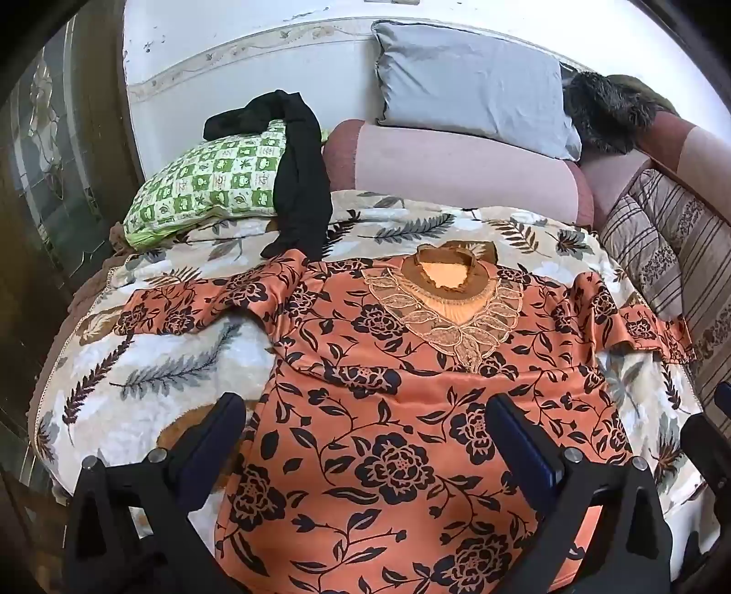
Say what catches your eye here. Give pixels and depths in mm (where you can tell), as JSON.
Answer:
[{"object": "green checked pillow", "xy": [206, 183], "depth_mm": 470}, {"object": "black garment", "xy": [299, 183], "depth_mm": 512}, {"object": "grey pillow", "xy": [470, 82]}, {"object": "leaf-print blanket", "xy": [151, 361], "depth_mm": 320}, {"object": "pink bolster", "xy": [456, 169], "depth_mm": 588}]

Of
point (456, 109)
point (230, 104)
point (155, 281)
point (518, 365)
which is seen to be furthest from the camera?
point (230, 104)

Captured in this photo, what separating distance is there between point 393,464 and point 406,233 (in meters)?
0.445

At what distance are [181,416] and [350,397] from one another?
8.17 inches

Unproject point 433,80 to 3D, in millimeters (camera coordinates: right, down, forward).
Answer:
(185, -621, 534)

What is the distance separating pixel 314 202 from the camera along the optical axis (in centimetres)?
53.3

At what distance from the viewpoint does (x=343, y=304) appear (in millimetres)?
405

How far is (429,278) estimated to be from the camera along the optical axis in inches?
17.49

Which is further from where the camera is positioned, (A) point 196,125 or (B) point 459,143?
(A) point 196,125

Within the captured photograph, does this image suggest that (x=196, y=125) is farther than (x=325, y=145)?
Yes

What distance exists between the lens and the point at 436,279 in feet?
1.468

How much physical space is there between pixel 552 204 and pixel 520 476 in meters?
0.753

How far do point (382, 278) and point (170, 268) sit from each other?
0.441 m

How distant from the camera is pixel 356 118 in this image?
0.731 meters

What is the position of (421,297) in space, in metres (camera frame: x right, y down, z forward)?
(0.088, -0.026, 0.422)

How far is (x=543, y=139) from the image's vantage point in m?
0.568

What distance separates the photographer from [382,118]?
25.99 inches

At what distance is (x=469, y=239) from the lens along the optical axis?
545 mm
